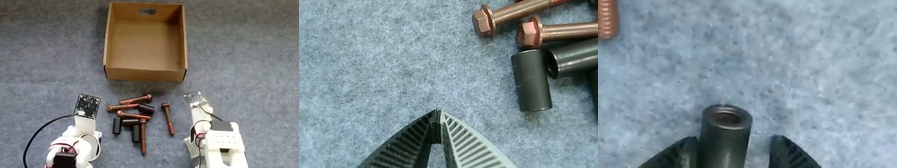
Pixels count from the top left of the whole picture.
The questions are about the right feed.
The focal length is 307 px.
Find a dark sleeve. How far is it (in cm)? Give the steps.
Pixel: (719, 163)
Edge pixels: (697, 151), (745, 158)
Apparent size = √((745 − 697)² + (158 − 151)²) = 49 px
True size ≈ 1.7 cm
Distance = focal length × true size ÷ apparent size = 307 × 1.7 ÷ 49 = 10.7 cm
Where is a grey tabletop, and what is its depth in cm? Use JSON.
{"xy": [854, 27], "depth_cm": 10.4}
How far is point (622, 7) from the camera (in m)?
0.10
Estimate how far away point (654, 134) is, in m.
0.12
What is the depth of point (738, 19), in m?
0.10
